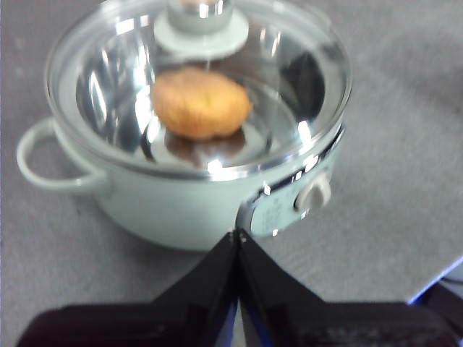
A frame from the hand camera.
1. Width across the oval orange-brown potato, please.
Options: 9.0 cm | 4.6 cm
9.0 cm
2. Which would the camera see as farther away: the pot or the lid?
Options: the pot | the lid
the lid
3. How long would a straight line from the oval orange-brown potato seen at <201, 105> to the lid seen at <278, 48> be?
Options: 14.6 cm | 9.7 cm
9.7 cm
4. How far is the oval orange-brown potato from where the picture was taken?
Options: 29.6 cm | 14.5 cm | 60.2 cm | 7.1 cm
29.6 cm
